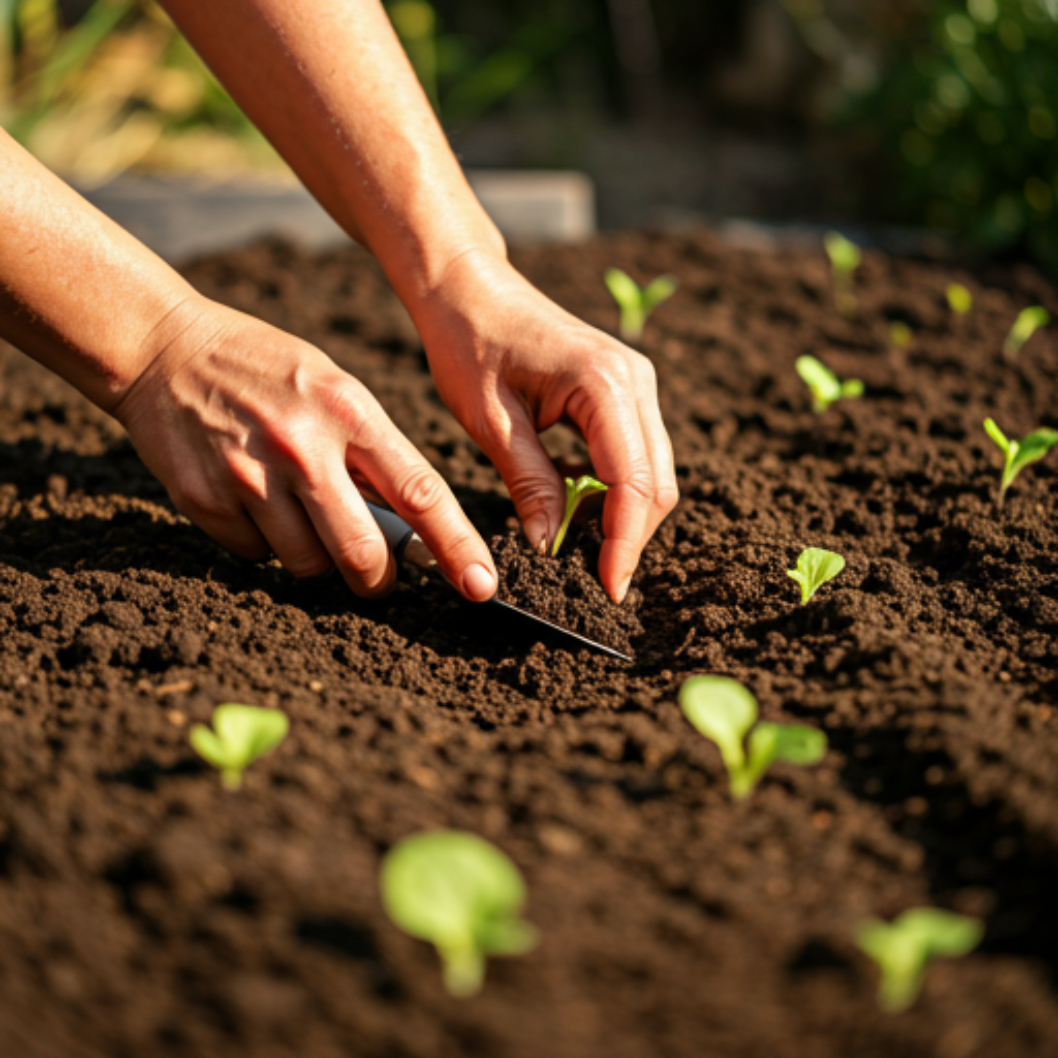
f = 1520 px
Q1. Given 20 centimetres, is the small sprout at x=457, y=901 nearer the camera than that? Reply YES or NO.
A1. NO

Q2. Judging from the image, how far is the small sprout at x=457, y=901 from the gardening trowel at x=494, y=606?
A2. That's roughly 20.0 centimetres.

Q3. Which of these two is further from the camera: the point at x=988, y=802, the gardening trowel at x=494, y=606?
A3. The more distant is the gardening trowel at x=494, y=606.

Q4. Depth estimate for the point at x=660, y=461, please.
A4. I'd say 62.4 centimetres.

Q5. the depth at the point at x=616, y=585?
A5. Around 61.5 centimetres.

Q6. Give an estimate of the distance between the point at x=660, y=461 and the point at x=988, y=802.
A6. Roughly 20.1 centimetres.

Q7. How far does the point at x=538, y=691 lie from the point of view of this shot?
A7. The camera is 58.3 centimetres from the point at x=538, y=691.

